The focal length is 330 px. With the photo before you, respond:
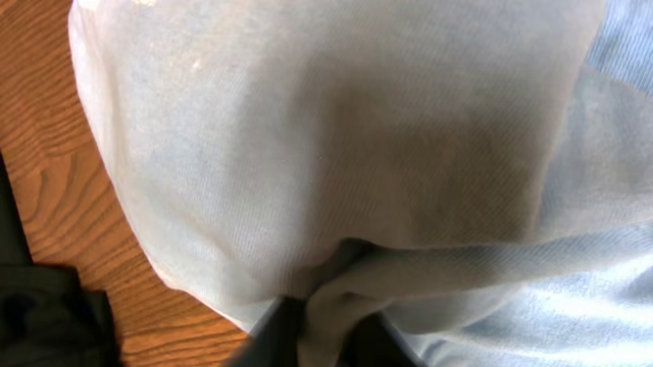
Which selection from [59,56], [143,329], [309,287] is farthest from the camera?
[143,329]

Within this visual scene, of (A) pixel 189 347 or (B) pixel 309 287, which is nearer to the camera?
(B) pixel 309 287

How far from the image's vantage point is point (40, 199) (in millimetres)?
217

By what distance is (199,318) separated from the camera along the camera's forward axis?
0.200 metres

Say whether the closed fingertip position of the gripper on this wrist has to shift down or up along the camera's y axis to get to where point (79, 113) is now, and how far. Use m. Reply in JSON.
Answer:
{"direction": "up", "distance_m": 0.076}

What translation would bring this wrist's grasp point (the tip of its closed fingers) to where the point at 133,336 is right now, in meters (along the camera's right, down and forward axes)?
(-0.129, 0.068, 0.124)

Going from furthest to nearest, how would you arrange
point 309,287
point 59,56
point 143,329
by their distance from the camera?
point 143,329
point 59,56
point 309,287

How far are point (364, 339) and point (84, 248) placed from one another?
22.5 centimetres

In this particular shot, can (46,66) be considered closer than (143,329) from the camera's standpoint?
Yes

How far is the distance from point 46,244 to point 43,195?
0.035 meters

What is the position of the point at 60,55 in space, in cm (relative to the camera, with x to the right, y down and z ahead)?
(-15.4, -7.4, 18.9)

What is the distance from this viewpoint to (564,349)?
12.7cm

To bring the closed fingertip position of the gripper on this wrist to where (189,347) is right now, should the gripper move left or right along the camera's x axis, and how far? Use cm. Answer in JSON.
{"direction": "left", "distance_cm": 8.6}

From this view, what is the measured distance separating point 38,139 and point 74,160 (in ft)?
0.100

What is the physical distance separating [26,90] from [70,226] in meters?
0.088

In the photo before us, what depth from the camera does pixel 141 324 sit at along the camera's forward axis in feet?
0.703

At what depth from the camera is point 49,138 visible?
204 millimetres

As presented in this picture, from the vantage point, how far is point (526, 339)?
0.131 metres

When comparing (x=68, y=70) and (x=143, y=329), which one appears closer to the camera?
(x=68, y=70)

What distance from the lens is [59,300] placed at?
212mm

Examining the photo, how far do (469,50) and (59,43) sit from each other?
0.221 meters

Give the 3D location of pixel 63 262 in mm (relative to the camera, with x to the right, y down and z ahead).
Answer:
(-179, 53, 222)

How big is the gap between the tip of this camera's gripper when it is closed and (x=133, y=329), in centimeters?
18.8

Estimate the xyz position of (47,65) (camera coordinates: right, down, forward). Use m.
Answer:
(-0.165, -0.070, 0.193)

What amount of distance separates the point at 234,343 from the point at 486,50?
0.196 meters

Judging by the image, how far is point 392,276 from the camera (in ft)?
0.293

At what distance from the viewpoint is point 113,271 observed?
0.212m
